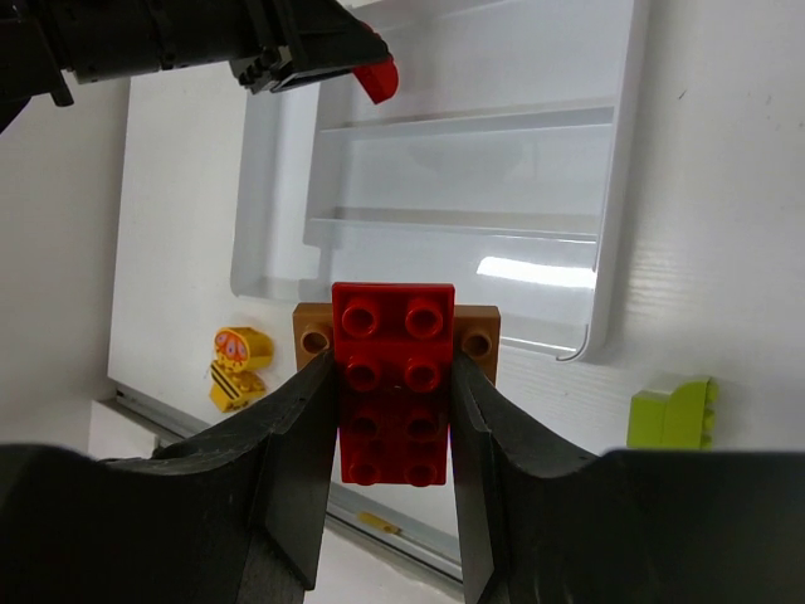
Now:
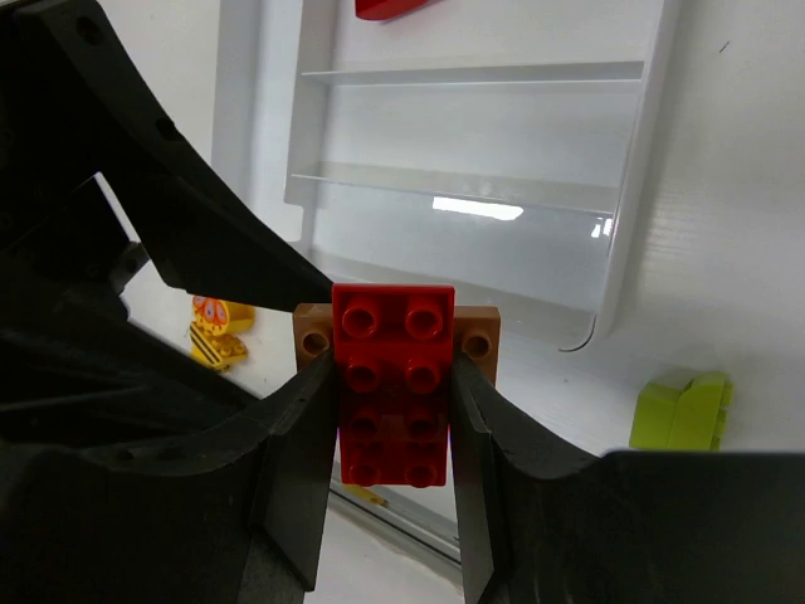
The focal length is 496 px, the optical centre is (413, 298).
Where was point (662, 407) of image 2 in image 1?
[652, 408]
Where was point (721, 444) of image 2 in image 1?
[712, 443]
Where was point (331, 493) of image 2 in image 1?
[345, 524]
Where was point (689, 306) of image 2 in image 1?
[672, 317]
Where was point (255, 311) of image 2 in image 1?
[274, 347]
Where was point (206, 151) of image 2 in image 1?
[232, 204]
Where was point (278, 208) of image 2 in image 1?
[297, 249]
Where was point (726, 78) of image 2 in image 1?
[685, 118]
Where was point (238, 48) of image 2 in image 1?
[263, 113]
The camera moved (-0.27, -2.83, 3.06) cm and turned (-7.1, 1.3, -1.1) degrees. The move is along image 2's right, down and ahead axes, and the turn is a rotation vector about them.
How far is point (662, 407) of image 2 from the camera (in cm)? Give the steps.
Same point in image 1: (652, 408)
Lens distortion: small
Corrected for the turn = (652, 408) rotated by (7.1, -1.3, 1.1) degrees = (632, 348)
Disparity in y = 348 - 407 = -59 px
Pixels from centre = 348 - 298 = 50 px
Depth = (focal length * move down - pixels from centre * move ahead) / disparity = (496 * (-2.83) - 50 * 3.06) / (-59) = (-1403.68 - 153) / (-59) = -1556.68 / (-59) = 26.4 cm
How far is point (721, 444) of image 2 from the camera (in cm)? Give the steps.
Same point in image 1: (712, 443)
Lens distortion: small
Corrected for the turn = (712, 443) rotated by (7.1, -1.3, 1.1) degrees = (687, 382)
Disparity in y = 382 - 444 = -62 px
Pixels from centre = 382 - 298 = 84 px
Depth = (focal length * move down - pixels from centre * move ahead) / disparity = (496 * (-2.83) - 84 * 3.06) / (-62) = (-1403.68 - 257.04) / (-62) = -1660.72 / (-62) = 26.8 cm
